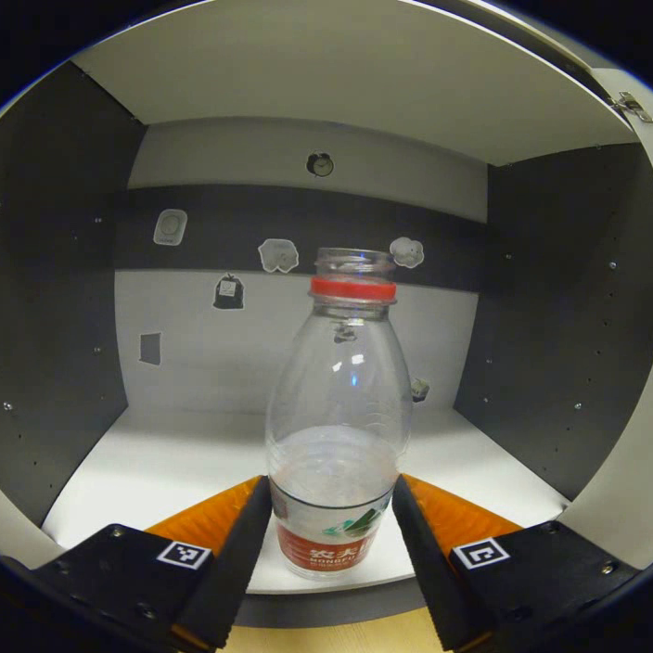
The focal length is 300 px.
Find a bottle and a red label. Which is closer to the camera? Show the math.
Bottle: pixel (339, 409), depth ≈ 9.6 cm
Red label: pixel (313, 555), depth ≈ 11.9 cm
Depths: 9.6 < 11.9
Closer to the camera: bottle
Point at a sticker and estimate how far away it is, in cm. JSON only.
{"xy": [404, 247], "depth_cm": 34.1}
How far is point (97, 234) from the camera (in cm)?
21.8
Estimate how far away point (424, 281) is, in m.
0.363
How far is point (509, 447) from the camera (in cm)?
30.3
